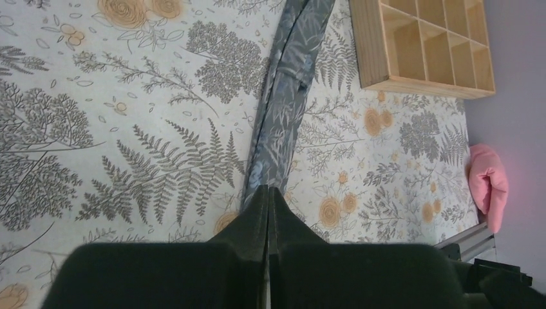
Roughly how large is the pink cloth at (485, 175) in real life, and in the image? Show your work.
True size ≈ 20.0 cm
Endpoints: (478, 144), (499, 228)
Size in the image = √((499 - 478)² + (228 - 144)²) = 87 px
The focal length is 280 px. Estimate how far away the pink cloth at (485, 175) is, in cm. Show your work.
Depth = focal length · true size / size in the image = 280 · 20.0 / 87 = 64.4 cm
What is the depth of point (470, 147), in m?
0.685
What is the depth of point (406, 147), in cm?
50.1
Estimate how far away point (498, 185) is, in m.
0.602
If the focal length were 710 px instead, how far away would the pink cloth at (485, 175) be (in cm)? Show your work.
Depth = focal length · true size / size in the image = 710 · 20.0 / 87 = 163.2 cm
